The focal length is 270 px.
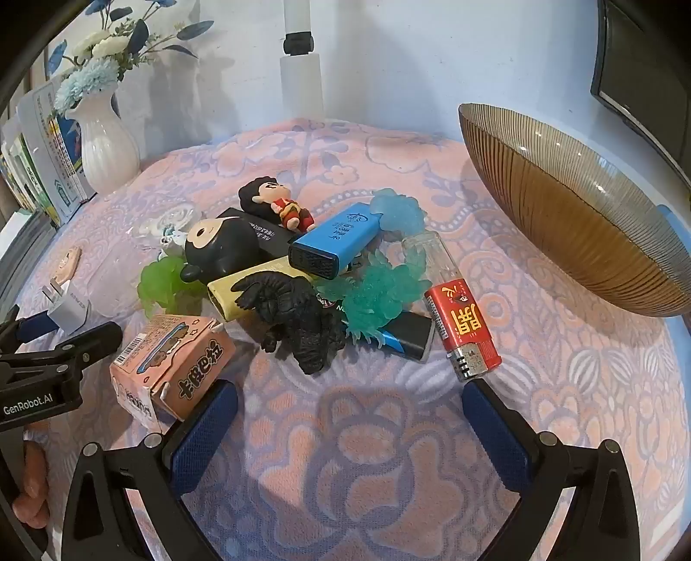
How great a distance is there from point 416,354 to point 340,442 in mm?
48

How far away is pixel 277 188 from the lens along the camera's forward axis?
0.16 meters

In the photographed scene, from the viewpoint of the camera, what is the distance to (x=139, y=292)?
111 mm

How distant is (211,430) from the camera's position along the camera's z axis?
7.9 centimetres

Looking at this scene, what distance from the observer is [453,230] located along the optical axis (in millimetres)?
169

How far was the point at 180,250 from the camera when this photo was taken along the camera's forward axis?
4.64 inches

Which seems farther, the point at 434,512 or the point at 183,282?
the point at 183,282

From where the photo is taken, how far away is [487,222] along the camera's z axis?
176mm

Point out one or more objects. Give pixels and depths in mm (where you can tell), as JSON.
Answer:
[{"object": "ribbed amber glass bowl", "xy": [574, 215]}, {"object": "red lighter", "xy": [462, 319], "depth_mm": 113}, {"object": "blue box", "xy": [332, 241], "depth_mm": 120}, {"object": "white post", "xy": [302, 82], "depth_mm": 218}, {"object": "pink carton", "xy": [172, 362], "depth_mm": 80}]

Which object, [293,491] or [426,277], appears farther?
[426,277]

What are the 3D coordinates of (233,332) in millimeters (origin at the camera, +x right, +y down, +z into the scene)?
(-57, 14, 124)

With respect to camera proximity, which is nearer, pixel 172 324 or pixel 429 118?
pixel 172 324

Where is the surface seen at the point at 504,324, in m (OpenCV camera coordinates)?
(0.083, 0.011, 0.125)

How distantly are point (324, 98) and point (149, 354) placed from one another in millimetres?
385

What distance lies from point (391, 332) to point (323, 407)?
0.138 ft

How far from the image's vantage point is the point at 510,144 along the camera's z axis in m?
0.20

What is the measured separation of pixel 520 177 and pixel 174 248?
182 millimetres

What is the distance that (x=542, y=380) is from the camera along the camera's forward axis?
0.10 m
